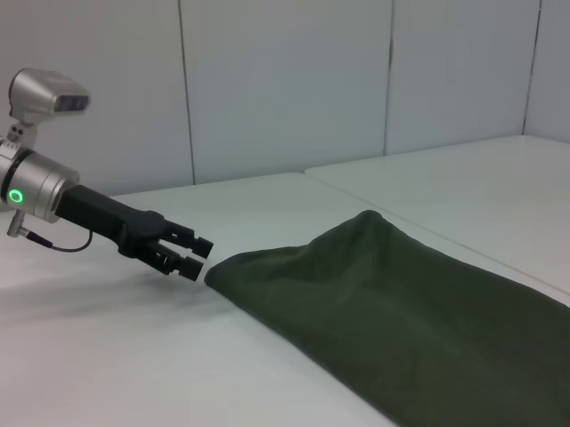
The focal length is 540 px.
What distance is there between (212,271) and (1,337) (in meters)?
0.200

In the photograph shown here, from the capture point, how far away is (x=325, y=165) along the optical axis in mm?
1023

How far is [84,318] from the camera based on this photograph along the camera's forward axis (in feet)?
1.649

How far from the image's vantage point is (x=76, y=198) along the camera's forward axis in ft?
1.674

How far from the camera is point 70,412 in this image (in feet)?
1.255

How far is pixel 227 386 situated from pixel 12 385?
16.3 cm

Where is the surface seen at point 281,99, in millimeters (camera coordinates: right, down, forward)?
(-16, -202, 937)

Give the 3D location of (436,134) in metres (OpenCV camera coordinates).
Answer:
(0.303, -0.167, 1.124)

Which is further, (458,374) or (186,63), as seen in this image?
(186,63)

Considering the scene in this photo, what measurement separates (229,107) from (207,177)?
0.408 feet

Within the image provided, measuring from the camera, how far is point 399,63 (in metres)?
1.022

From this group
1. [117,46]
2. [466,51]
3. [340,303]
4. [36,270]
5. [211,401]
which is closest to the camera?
[211,401]

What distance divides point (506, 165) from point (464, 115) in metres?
0.188

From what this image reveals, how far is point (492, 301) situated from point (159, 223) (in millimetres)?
334

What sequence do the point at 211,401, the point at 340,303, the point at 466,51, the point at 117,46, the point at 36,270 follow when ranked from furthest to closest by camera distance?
the point at 466,51 > the point at 117,46 > the point at 36,270 > the point at 340,303 > the point at 211,401

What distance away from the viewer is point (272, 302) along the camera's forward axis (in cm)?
49.8

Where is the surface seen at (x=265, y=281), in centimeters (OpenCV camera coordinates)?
(-2.5, 6.7, 54.0)

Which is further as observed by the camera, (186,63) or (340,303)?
(186,63)

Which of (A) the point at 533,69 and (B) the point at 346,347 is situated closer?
(B) the point at 346,347

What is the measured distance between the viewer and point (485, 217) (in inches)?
29.27

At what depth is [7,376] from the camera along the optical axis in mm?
422

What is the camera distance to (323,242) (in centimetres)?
60.5

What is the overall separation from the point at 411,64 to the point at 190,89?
0.437 meters
